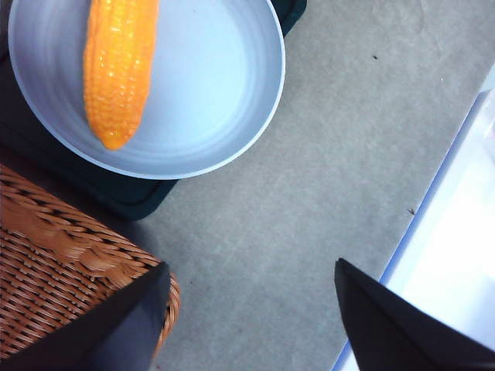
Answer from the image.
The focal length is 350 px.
(1) How far should you strafe to line up with the corn? [centimeters] Use signs: + is right.
Solution: -9.7
(2) What's the gripper-frame vertical offset between the gripper's line and the corn? [centimeters] Positive means down.
Solution: -7.4
(3) What's the approach-axis offset to the corn from the fingertips? [centimeters]
Solution: 16.7
